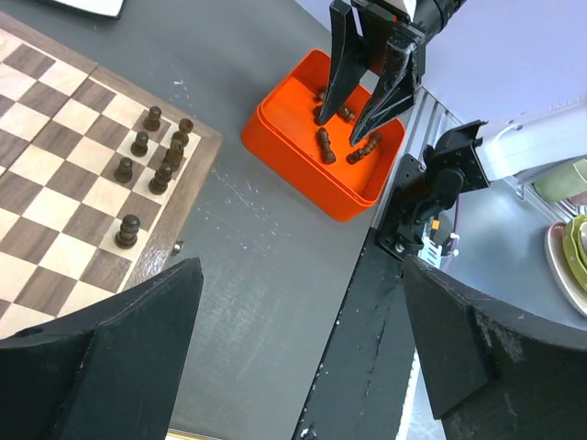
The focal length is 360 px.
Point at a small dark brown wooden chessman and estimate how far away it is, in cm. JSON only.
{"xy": [151, 123], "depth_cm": 35.6}
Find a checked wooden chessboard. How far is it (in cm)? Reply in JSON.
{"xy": [71, 116], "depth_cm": 32.9}
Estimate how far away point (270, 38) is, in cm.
55.6
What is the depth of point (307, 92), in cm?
54.7
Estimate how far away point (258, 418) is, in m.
0.332
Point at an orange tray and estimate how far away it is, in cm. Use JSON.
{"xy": [280, 132], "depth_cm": 40.8}
